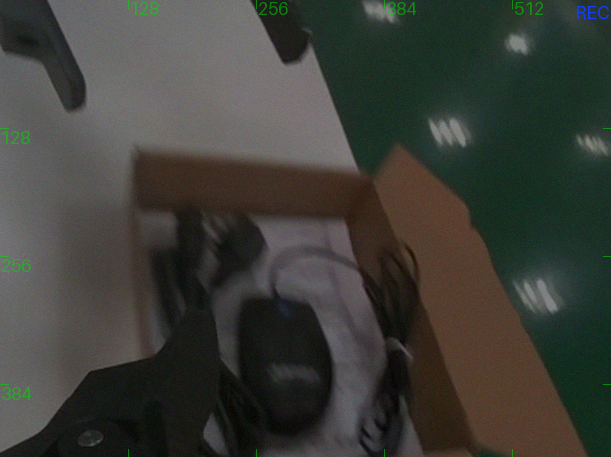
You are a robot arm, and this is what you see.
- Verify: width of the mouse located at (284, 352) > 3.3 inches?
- no
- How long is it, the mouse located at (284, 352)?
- 3.3 inches
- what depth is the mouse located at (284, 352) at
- 15.4 inches
